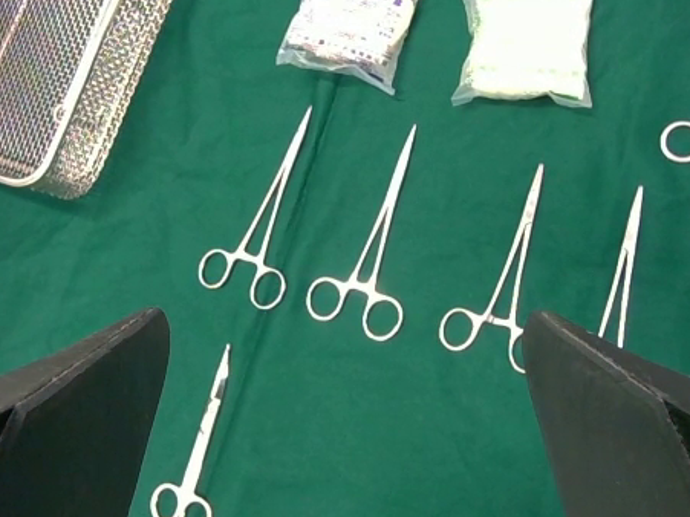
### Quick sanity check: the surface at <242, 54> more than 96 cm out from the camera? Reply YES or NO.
NO.

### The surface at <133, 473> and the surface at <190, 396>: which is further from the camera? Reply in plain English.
The surface at <190, 396> is the farther one.

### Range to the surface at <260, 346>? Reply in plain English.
It's roughly 44 cm from the lens.

